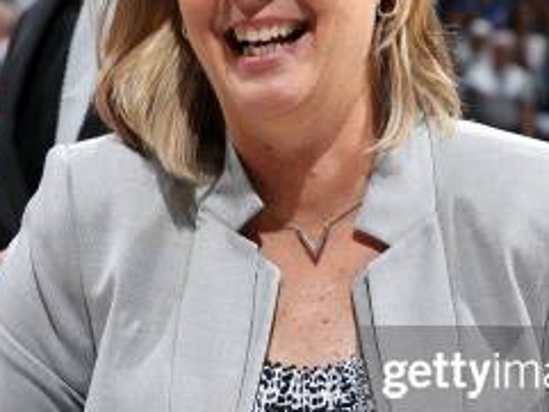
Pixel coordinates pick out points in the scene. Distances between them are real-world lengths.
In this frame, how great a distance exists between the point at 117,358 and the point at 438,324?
26 cm

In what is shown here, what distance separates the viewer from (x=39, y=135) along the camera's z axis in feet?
7.32

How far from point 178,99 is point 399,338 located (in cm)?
30

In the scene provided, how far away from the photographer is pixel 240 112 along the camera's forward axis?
154 centimetres

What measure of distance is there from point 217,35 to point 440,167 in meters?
0.22

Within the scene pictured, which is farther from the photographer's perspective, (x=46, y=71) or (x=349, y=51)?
(x=46, y=71)

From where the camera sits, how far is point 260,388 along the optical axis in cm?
150

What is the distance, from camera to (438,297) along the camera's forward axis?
4.98ft

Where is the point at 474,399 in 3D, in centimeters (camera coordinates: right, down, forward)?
(16, 15, 149)

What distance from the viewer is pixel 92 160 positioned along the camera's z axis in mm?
1620

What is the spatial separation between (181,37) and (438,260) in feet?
1.02

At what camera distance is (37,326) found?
1.55 meters

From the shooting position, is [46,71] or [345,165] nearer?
[345,165]

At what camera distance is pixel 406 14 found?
63.3 inches

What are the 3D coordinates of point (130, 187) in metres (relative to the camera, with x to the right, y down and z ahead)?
(-0.12, -0.02, 1.59)

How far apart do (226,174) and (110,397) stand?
218 mm

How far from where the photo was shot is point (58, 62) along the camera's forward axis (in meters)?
2.26

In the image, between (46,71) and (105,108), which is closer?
(105,108)

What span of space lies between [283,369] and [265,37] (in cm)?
26

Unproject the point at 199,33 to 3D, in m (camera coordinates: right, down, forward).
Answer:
(-0.06, -0.14, 1.53)

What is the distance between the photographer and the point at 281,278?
1.55m
